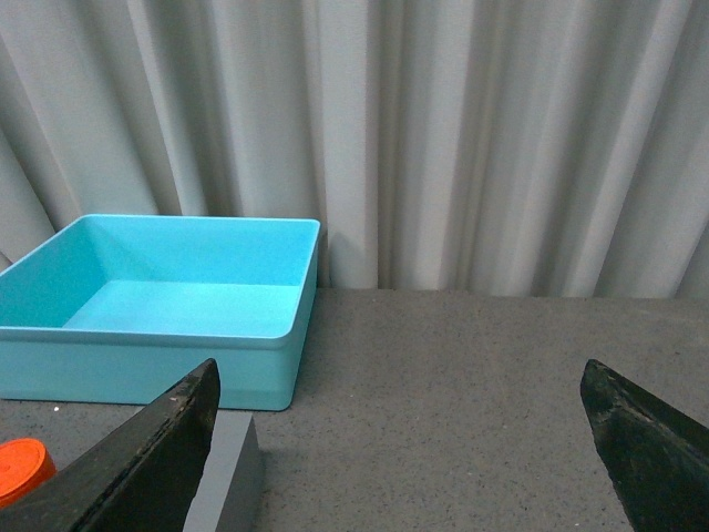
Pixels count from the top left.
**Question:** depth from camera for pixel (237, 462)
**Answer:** 29.3cm.

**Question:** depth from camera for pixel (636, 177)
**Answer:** 54.4cm.

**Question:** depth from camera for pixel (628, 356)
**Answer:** 50.0cm.

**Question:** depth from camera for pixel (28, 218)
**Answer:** 57.6cm.

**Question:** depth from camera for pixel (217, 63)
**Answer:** 50.6cm.

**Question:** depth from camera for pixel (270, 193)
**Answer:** 57.1cm.

